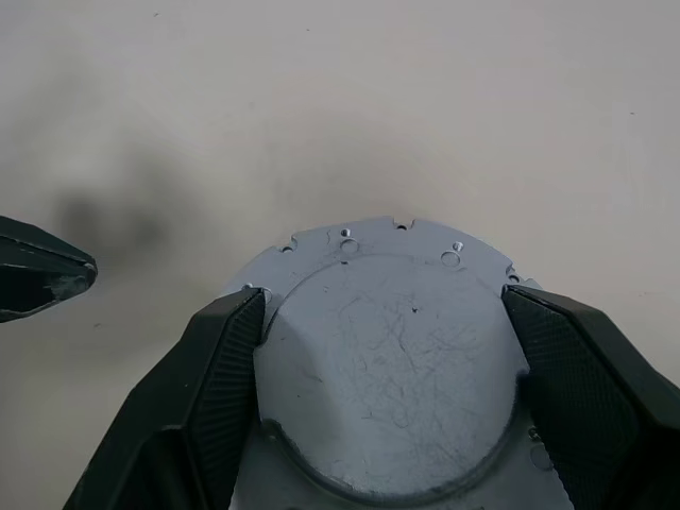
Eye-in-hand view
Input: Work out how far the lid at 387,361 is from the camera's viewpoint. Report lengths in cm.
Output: about 8.5 cm
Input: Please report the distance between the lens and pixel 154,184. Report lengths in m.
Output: about 0.181 m
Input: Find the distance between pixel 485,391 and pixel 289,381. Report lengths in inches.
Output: about 1.5 in
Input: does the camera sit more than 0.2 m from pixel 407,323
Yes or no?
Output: no
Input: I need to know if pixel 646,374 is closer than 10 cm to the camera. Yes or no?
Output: yes
